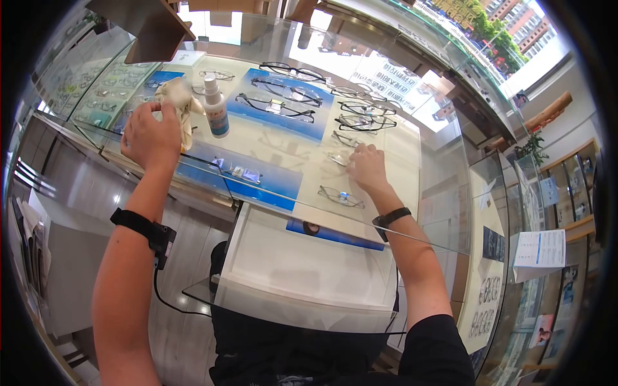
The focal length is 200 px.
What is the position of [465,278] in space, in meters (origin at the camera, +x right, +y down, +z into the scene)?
(0.695, 0.354, 0.607)

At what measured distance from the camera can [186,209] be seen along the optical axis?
3.360ft

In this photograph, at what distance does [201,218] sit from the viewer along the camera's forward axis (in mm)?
1038

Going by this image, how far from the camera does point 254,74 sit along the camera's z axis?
21.77 inches

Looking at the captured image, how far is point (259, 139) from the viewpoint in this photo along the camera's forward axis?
52.1cm

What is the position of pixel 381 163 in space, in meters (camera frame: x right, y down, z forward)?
(0.193, -0.091, 0.482)

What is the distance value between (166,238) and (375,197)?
0.42 m

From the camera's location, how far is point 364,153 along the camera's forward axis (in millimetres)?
483

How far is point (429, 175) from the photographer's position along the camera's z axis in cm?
177.3

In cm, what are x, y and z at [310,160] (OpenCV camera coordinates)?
(0.8, -10.5, 54.5)

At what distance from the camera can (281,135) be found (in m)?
0.54

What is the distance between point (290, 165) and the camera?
0.53 m

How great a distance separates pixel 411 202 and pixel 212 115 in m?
0.61

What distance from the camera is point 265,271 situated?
1.613 feet

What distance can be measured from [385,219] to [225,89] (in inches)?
24.53
